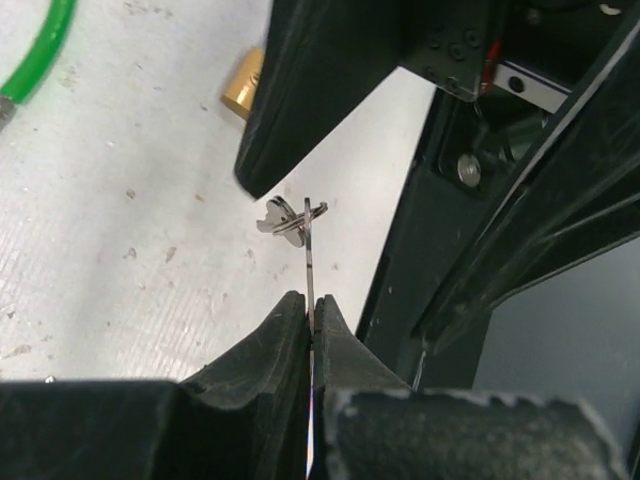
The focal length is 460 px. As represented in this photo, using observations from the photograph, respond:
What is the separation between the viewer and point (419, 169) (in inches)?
16.16

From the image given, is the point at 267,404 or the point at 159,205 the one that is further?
the point at 159,205

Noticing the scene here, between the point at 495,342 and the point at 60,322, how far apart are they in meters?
0.374

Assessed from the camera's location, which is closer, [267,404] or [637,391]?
[267,404]

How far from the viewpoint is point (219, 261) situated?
1.039 feet

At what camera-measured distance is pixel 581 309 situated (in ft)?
1.725

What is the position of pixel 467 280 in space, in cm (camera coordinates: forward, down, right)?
(10.9, 1.0, 3.5)

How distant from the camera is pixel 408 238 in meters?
0.401

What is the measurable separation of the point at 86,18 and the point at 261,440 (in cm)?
30.5

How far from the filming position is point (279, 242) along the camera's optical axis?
0.340 m

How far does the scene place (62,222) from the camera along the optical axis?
0.887 feet

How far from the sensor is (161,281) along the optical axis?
29.7 cm

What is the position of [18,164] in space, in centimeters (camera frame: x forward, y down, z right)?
(26.1, -4.3, -16.9)

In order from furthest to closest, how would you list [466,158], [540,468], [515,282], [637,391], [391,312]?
[637,391] → [466,158] → [391,312] → [515,282] → [540,468]

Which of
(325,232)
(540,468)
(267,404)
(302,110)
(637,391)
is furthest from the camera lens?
(637,391)

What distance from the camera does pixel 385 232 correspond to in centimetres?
38.9

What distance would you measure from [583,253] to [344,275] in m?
0.246

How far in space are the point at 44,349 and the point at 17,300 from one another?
0.101ft

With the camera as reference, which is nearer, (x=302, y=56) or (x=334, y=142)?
(x=302, y=56)

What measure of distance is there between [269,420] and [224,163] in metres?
0.274

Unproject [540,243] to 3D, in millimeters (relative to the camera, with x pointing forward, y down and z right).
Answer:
(108, 1, 52)

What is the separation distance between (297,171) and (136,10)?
14.8 centimetres

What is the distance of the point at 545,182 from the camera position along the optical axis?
9.7 cm
